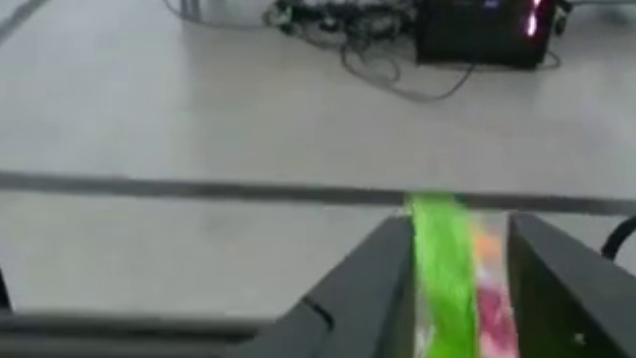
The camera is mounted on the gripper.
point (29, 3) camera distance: 2.63 meters
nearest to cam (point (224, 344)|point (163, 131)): point (224, 344)
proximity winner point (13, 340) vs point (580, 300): point (580, 300)
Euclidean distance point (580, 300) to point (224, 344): 0.22 meters
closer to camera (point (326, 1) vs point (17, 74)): point (17, 74)
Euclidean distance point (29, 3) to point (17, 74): 0.59 meters
